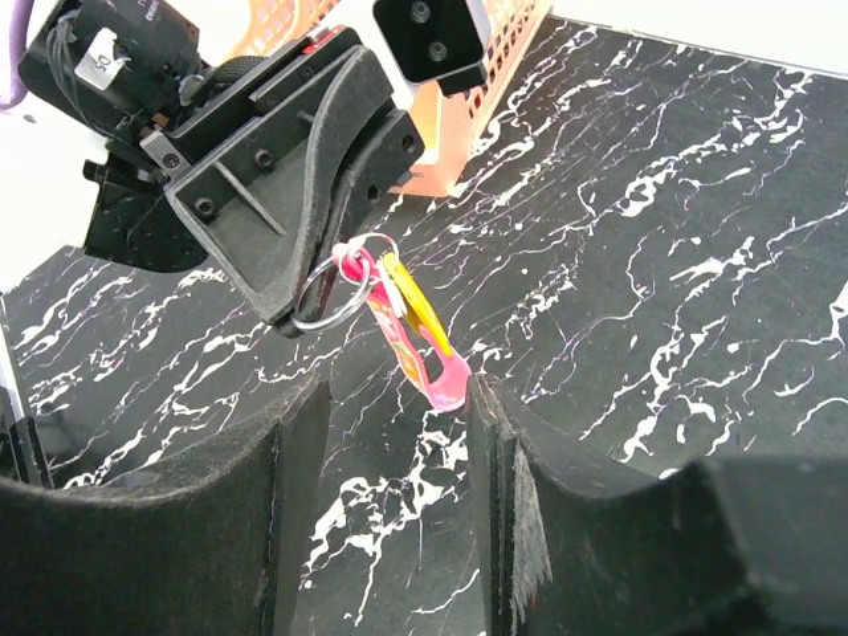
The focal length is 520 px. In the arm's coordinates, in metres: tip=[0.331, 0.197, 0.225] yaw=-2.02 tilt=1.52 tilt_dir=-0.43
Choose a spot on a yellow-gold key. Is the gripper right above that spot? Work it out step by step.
Yellow-gold key: pixel (419, 317)
Where the gripper would land: (520, 547)
Gap right in the image ≈ 0.006 m (measured in the arm's xy plane; from this camera angle, the point appears left of the landing spot)
Gap up in the image ≈ 0.024 m
Image right, in the arm's axes = (cos(yaw), sin(yaw)) = (cos(-2.02), sin(-2.02)) = (-0.434, -0.901)
Image up, in the arm's axes = (-sin(yaw), cos(yaw)) = (0.901, -0.434)
Move = gap right × image right + gap up × image up = 0.006 × (-0.434, -0.901) + 0.024 × (0.901, -0.434) = (0.019, -0.016) m
Goal = tip + move = (0.331, 0.197) + (0.019, -0.016) = (0.350, 0.181) m
Length of the move = √(0.019² + (-0.016)²) = 0.025 m
Lined up (within 0.02 m)? 0.025 ≥ 0.02, so no
